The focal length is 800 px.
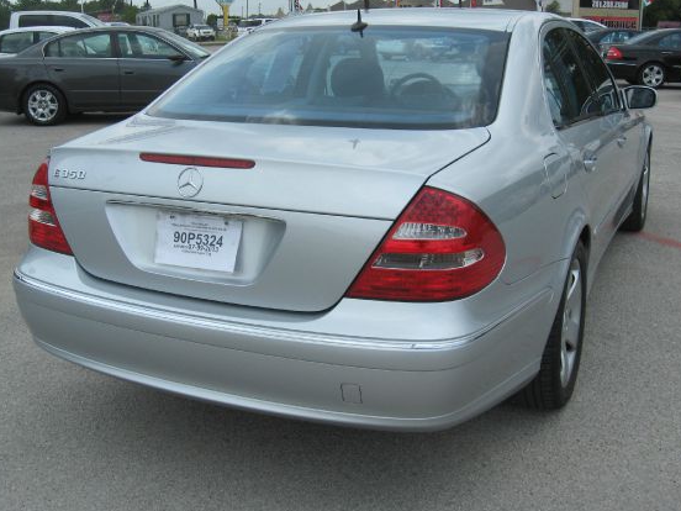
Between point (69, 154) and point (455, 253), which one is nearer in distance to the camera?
point (455, 253)

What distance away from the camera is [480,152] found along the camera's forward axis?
8.30 ft

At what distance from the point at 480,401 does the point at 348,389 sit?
0.44 metres

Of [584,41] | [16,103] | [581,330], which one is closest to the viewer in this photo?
[581,330]

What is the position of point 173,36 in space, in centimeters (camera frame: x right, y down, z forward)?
(-271, -355, 1285)

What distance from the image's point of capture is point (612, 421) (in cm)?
313

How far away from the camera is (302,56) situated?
3.48m

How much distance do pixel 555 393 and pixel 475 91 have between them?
1.19 metres

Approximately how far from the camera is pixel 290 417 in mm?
2450

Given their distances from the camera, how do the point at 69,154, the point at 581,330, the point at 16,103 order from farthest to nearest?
1. the point at 16,103
2. the point at 581,330
3. the point at 69,154

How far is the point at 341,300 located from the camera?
2340 mm

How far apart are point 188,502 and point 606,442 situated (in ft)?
5.04

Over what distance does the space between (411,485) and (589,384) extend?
112 centimetres

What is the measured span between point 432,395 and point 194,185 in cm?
96

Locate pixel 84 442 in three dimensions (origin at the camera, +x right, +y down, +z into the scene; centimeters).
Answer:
(-98, 72, 307)

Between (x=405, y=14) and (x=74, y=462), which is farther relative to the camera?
(x=405, y=14)

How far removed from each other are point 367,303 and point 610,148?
2188mm

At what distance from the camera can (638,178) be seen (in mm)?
5334

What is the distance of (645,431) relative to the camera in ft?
9.99

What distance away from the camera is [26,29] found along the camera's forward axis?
15.5 metres

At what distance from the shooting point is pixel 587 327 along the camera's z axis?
410cm

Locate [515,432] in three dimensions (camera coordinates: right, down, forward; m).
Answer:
(0.67, 0.68, 3.08)

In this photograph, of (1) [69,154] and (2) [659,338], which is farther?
(2) [659,338]
